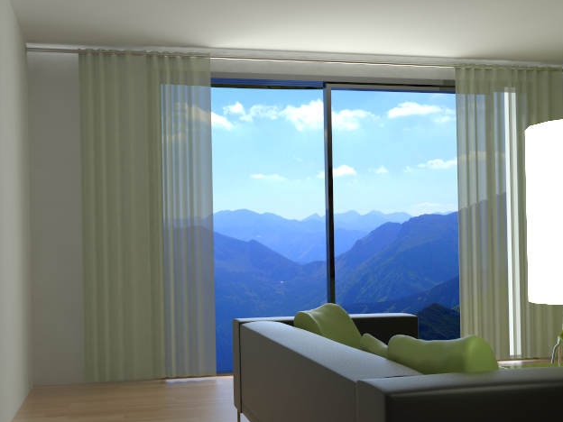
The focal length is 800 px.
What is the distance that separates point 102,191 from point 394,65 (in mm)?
2638

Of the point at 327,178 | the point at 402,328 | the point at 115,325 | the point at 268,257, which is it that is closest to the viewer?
the point at 402,328

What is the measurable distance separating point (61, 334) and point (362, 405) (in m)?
4.58

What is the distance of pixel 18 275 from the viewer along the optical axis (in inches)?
211

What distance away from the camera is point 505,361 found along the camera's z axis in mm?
6952

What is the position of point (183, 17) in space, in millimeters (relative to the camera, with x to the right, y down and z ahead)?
(-677, -1340, 5648)

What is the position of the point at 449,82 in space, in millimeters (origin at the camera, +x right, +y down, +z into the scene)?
(1473, -1122, 7026)

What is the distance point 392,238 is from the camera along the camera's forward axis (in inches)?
511

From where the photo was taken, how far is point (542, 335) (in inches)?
273

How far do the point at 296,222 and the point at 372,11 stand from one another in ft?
25.0

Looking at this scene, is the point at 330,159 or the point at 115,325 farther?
the point at 330,159

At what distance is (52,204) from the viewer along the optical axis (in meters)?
6.28

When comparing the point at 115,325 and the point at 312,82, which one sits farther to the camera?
the point at 312,82

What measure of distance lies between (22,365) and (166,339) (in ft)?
3.98

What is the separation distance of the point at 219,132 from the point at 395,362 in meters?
10.6

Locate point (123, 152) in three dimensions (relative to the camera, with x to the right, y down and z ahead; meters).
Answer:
(-1.24, -0.45, 6.32)

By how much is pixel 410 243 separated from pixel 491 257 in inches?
237

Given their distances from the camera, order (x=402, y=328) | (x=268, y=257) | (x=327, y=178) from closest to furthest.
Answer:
(x=402, y=328), (x=327, y=178), (x=268, y=257)

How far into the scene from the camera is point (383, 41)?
6352 mm

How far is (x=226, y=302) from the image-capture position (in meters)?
12.7

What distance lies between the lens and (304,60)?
21.8 ft

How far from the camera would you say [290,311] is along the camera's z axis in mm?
12919

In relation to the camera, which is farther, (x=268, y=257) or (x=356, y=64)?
(x=268, y=257)
